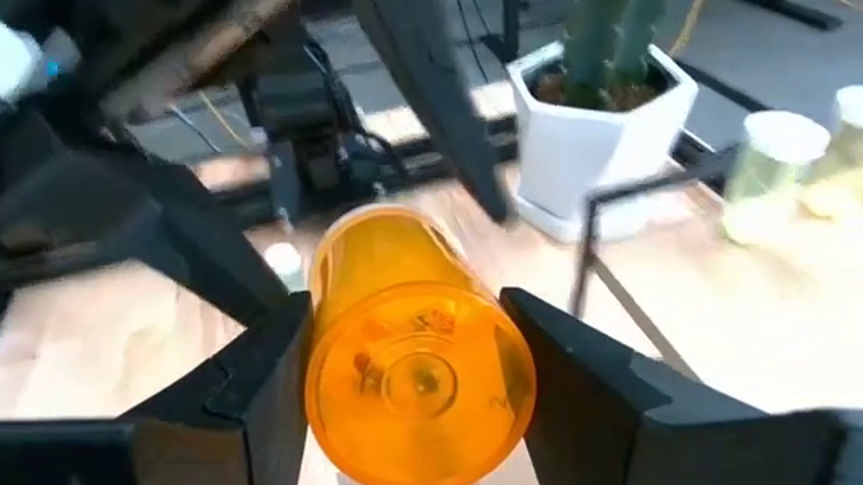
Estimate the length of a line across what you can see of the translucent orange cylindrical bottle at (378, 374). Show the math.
Physical span ≈ 3.7 cm
Edge pixels: (311, 428), (485, 289)
Span in pixels = √((485 − 311)² + (428 − 289)²) = 223 px
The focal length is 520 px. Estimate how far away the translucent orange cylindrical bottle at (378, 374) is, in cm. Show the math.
Depth = focal length × physical span ÷ span in pixels = 520 × 3.7 ÷ 223 = 8.6 cm
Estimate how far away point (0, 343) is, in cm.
50.1
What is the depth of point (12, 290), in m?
0.56
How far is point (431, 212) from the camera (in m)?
0.55
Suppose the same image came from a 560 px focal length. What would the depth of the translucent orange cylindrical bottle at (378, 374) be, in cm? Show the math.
Depth = focal length × physical span ÷ span in pixels = 560 × 3.7 ÷ 223 = 9.3 cm
